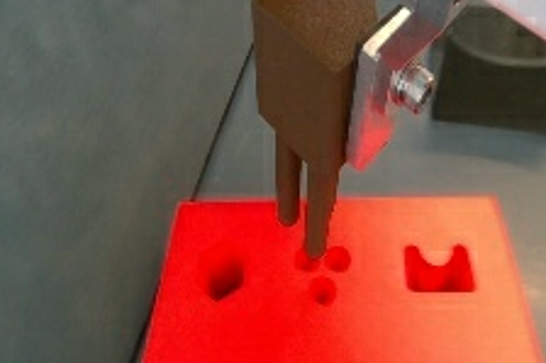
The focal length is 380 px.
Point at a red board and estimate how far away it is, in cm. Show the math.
Location: (413, 327)
Edges: (149, 341), (535, 341)
Size in pixels = 535 - 149 = 386 px
Physical size ≈ 22.9 cm
Depth = focal length · physical size / size in pixels = 380 · 22.9 / 386 = 22.5 cm
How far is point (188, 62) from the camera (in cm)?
37.8
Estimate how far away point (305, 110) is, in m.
0.128
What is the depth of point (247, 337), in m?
0.232
